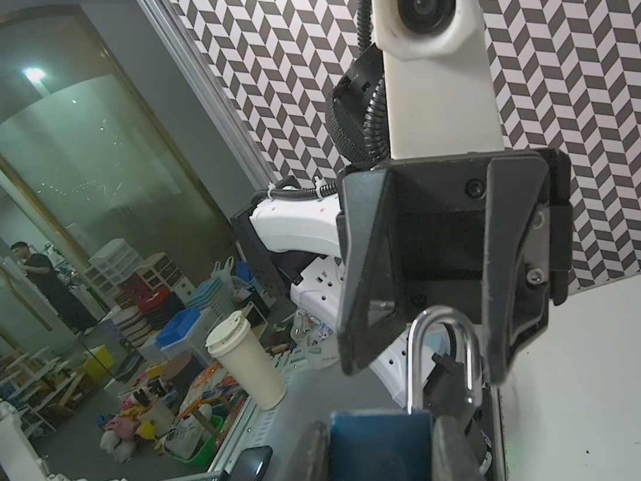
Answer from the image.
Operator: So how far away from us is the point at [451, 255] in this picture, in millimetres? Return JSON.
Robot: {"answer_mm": 164}
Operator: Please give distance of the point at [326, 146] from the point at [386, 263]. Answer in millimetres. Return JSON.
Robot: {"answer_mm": 553}
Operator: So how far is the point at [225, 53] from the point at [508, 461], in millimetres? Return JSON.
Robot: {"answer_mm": 693}
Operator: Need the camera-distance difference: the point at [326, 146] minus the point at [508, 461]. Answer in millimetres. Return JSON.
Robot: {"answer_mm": 213}
